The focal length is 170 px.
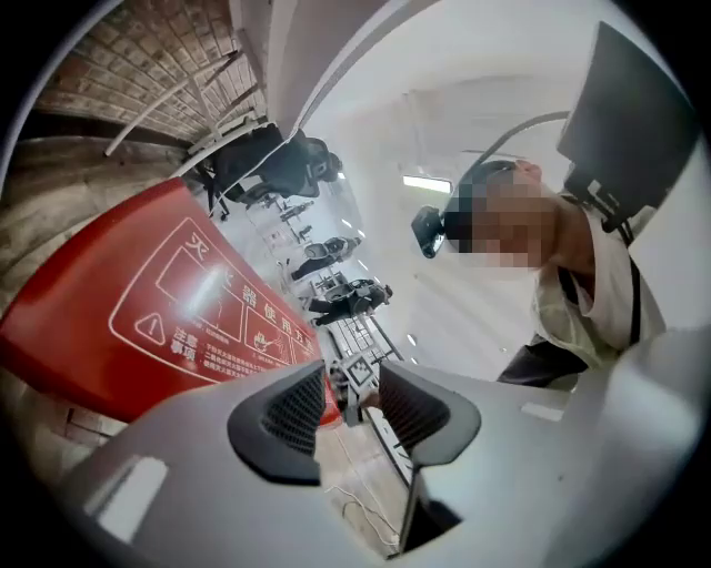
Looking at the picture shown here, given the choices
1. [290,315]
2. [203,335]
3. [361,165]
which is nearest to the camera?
[203,335]

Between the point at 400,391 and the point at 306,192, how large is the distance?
1335 mm

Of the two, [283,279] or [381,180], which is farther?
[381,180]

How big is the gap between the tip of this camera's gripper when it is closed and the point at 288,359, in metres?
0.121

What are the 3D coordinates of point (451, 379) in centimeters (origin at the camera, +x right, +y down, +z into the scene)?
(5.2, 5.3, 7.5)

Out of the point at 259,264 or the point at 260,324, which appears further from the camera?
the point at 259,264

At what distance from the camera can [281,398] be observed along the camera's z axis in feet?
0.213

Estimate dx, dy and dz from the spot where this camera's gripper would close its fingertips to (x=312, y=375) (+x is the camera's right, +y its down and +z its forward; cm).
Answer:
(-3.3, 0.3, -1.9)

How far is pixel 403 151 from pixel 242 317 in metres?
3.704

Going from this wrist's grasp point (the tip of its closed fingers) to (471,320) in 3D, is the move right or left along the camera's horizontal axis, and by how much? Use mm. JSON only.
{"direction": "right", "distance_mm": 3419}

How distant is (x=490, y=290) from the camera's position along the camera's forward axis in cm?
324.9

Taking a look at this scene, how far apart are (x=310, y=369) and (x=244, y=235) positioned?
2.134 m

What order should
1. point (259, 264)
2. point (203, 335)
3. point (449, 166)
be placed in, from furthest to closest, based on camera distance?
1. point (449, 166)
2. point (259, 264)
3. point (203, 335)

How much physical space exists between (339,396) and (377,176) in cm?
439.2

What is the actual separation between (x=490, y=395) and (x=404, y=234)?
511.0 centimetres

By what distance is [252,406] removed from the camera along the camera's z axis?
53 mm

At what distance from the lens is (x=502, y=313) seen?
10.383 ft

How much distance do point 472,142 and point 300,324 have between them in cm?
280.4

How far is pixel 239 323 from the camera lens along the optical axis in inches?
5.31

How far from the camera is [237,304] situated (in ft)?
0.473

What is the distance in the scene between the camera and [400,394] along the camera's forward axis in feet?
0.283

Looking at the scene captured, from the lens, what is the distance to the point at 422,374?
0.085 m

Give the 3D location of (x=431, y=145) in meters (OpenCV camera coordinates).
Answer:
(1.226, -2.157, 2.095)

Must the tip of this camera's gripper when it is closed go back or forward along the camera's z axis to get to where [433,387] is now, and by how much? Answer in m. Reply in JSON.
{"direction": "back", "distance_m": 0.039}

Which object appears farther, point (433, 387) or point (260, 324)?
point (260, 324)

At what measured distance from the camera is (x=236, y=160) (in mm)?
812

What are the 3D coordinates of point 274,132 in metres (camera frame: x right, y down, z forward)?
(-0.476, -0.895, 0.752)
